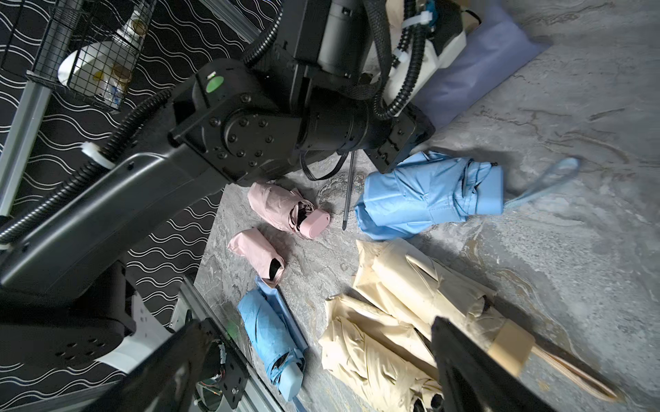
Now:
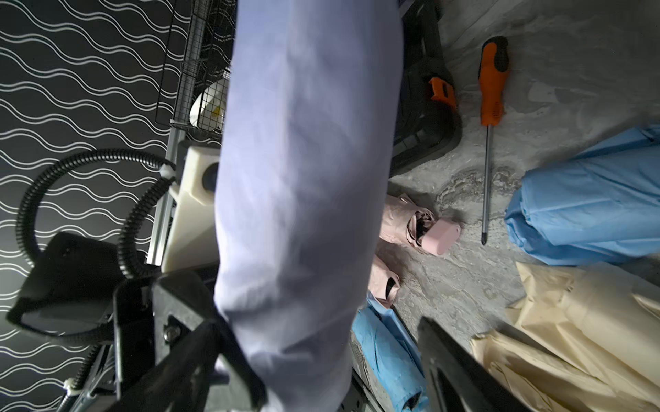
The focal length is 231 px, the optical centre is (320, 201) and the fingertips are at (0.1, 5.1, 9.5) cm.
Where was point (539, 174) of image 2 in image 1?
[373, 176]
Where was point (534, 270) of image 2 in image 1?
[365, 244]
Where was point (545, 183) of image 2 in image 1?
[375, 182]
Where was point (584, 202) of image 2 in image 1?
[390, 195]
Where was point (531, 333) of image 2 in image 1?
[361, 291]
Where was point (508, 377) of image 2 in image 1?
[343, 324]
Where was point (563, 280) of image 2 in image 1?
[378, 250]
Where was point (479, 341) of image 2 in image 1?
[330, 301]
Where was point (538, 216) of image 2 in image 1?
[368, 204]
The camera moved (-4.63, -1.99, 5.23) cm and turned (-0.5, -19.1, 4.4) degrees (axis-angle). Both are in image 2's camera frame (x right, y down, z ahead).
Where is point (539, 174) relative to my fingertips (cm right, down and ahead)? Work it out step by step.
In image 1: (373, 176)
Lens distortion: small
Without the rotation = (373, 176) rotated by (0.5, 19.1, -4.4) degrees = (462, 162)
Parallax in x = 462 - 539 = -77 px
Pixels from centre = 462 - 320 = 142 px
Depth = (focal length · move right - pixels from centre · move ahead) / parallax = (231 · (-4.63) - 142 · 5.23) / (-77) = (-1069.53 - 742.66) / (-77) = -1812.19 / (-77) = 23.5 cm
Right of the camera ≈ 22.4 cm
Down from the camera ≈ -2.6 cm
From the fingertips = (right, down, depth) - fingertips = (22.4, -2.6, 23.5) - (0.1, 5.1, 9.5) = (22.3, -7.7, 14.0) cm
Is that point where the fingertips would close? no
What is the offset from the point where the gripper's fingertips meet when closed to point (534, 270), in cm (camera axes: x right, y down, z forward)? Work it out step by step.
In image 1: (365, 244)
Lens distortion: small
Without the rotation = (365, 244) rotated by (0.5, 19.1, -4.4) degrees = (458, 240)
Parallax in x = 458 - 534 = -76 px
Pixels from centre = 458 - 320 = 138 px
Depth = (focal length · move right - pixels from centre · move ahead) / parallax = (231 · (-4.63) - 138 · 5.23) / (-76) = (-1069.53 - 721.74) / (-76) = -1791.27 / (-76) = 23.6 cm
Right of the camera ≈ 22.0 cm
Down from the camera ≈ 6.5 cm
From the fingertips = (right, down, depth) - fingertips = (22.0, 6.5, 23.6) - (0.1, 5.1, 9.5) = (21.9, 1.4, 14.1) cm
Is that point where the fingertips would close? no
